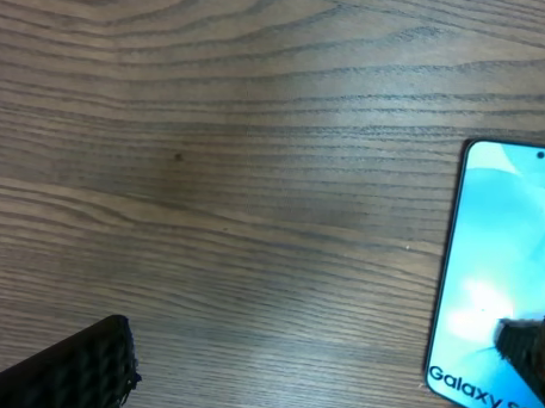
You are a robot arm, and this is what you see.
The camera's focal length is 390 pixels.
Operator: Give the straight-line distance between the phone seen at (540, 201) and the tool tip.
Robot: Looks like 181 millimeters.
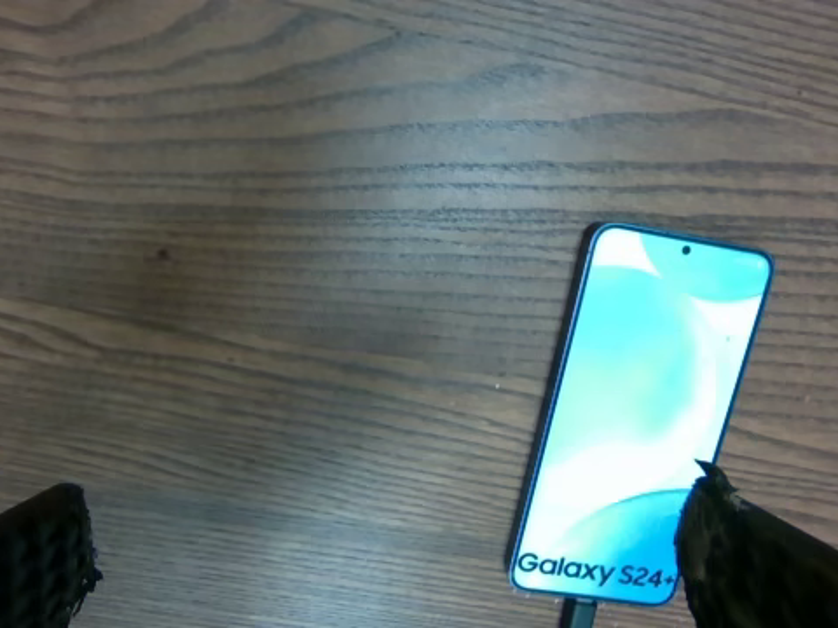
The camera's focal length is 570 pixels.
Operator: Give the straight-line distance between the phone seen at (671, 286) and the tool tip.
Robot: Looks like 176 millimeters.
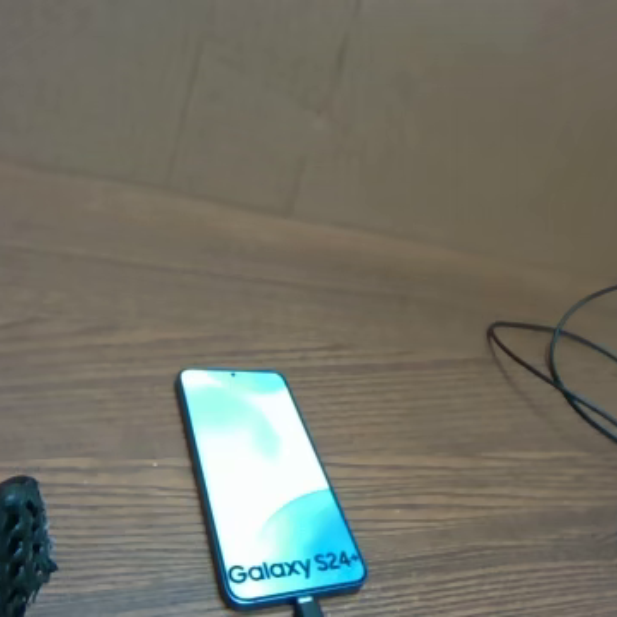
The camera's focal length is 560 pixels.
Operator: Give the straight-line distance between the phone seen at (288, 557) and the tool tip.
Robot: Looks like 198 millimeters.
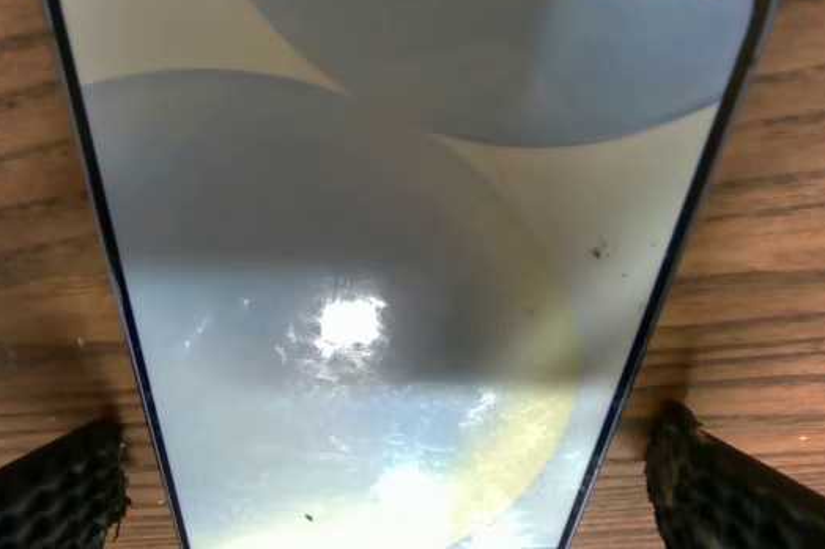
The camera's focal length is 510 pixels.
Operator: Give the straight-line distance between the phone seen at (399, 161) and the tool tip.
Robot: Looks like 55 millimeters.
